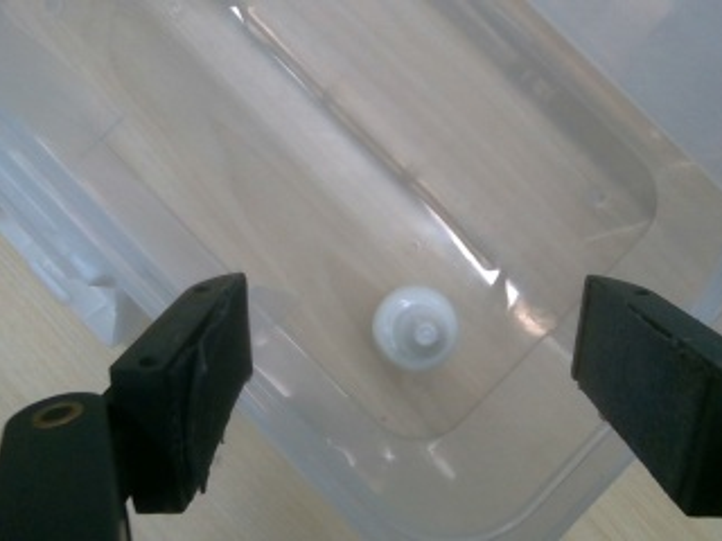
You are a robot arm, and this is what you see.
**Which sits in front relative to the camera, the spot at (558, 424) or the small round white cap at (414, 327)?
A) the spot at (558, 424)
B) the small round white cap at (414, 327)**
B

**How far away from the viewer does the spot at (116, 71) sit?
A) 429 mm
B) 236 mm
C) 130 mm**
B

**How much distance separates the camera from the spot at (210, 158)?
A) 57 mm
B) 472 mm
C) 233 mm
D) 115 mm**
C

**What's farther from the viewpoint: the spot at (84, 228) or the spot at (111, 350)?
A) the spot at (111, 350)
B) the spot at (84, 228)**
A

